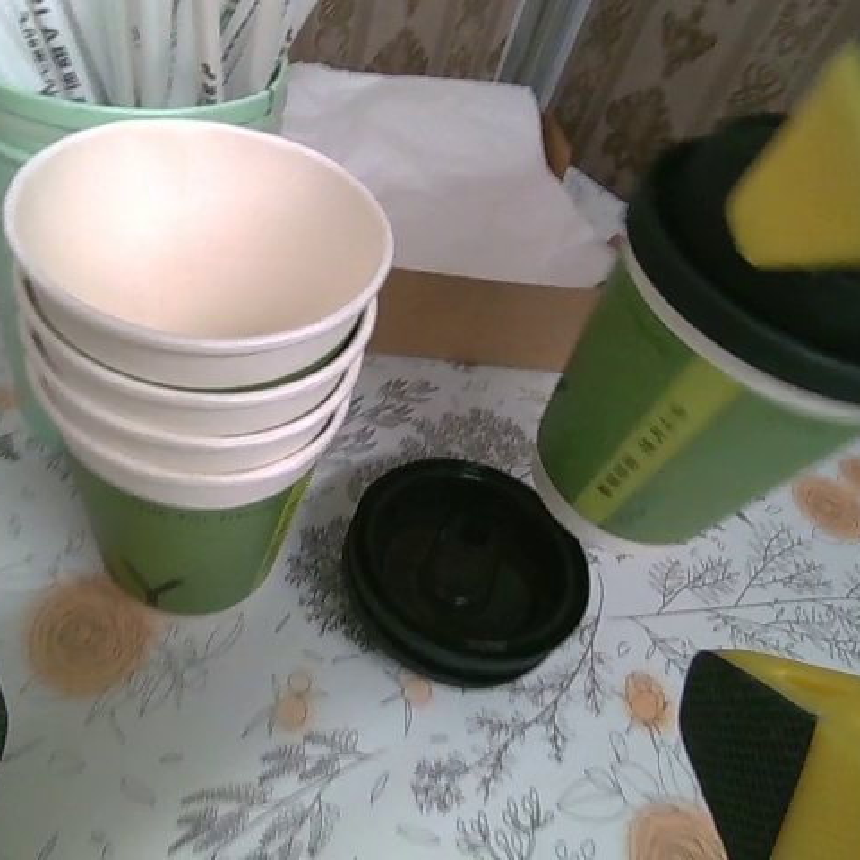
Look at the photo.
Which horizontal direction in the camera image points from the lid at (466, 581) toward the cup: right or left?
right

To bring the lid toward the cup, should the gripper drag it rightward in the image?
yes

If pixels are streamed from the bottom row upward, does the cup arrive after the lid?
yes

